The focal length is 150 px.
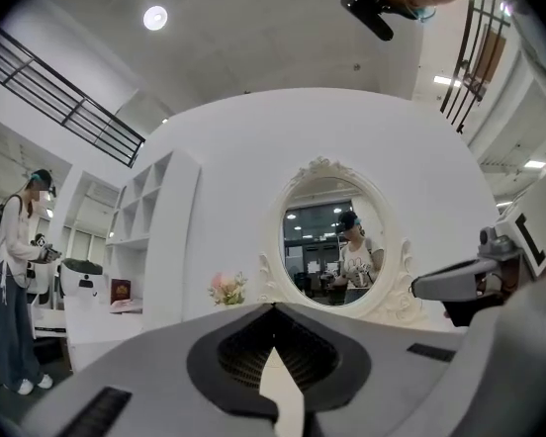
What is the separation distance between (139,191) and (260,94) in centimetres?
152.5

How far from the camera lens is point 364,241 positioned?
1.859 ft

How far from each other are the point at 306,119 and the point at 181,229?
1103 millimetres

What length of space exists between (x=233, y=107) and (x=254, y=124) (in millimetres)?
558

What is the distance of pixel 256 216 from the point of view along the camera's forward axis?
0.77 meters

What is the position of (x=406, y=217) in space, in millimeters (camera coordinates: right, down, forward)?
(558, -13, 507)

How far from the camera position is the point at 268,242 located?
0.66m

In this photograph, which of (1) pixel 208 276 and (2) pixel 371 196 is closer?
(2) pixel 371 196

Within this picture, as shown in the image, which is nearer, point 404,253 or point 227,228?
point 404,253

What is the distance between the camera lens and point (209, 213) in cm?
89.5

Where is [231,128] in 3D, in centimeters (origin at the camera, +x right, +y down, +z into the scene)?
(-35.5, -79.6, 117.7)

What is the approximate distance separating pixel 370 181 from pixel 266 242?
54.7 centimetres

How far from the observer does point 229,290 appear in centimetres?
51.9

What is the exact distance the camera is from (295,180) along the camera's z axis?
2.339 feet

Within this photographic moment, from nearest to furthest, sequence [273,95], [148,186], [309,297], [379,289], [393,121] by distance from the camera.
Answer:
[379,289]
[309,297]
[393,121]
[148,186]
[273,95]

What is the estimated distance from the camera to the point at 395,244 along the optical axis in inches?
19.08

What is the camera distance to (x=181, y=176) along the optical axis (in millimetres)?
915

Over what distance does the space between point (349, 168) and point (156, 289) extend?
113.6cm

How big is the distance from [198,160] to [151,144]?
184.9 centimetres

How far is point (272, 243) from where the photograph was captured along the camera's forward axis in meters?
0.65

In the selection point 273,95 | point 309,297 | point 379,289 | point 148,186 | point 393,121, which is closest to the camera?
point 379,289

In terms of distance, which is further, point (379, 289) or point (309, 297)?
point (309, 297)

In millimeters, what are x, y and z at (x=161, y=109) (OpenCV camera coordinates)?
(-3003, -3035, 2995)
